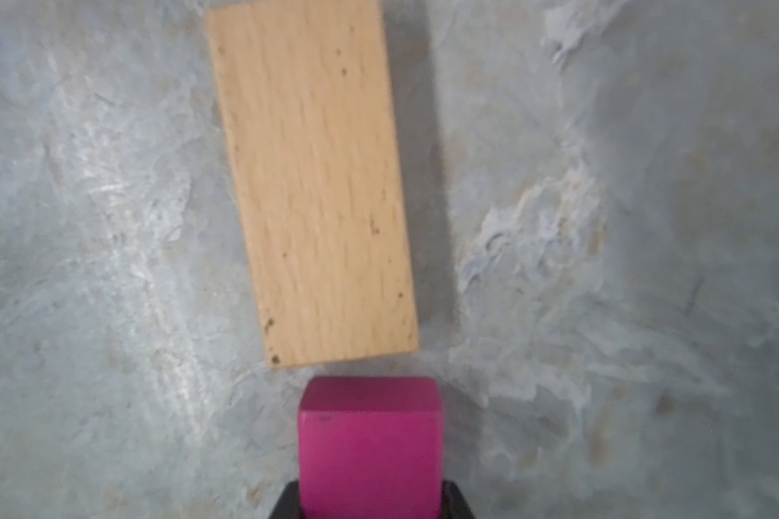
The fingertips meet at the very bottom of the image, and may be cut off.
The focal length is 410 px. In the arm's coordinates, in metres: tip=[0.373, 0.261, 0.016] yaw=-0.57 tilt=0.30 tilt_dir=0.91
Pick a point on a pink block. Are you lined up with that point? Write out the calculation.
Pink block: pixel (367, 420)
Where the gripper would land: (383, 505)
Gap right in the picture ≈ -0.003 m
Gap up in the picture ≈ 0.028 m
Picture right, in the arm's axes = (cos(yaw), sin(yaw)) = (cos(-0.57), sin(-0.57)) = (0.842, -0.540)
Picture up, in the arm's axes = (-sin(yaw), cos(yaw)) = (0.540, 0.842)
Move = gap right × picture right + gap up × picture up = -0.003 × (0.842, -0.540) + 0.028 × (0.540, 0.842) = (0.013, 0.025) m
Target = tip + move = (0.373, 0.261) + (0.013, 0.025) = (0.386, 0.286) m
Distance to move = √(0.013² + 0.025²) = 0.028 m
Lined up (within 0.02 m)? 0.028 ≥ 0.02, so no
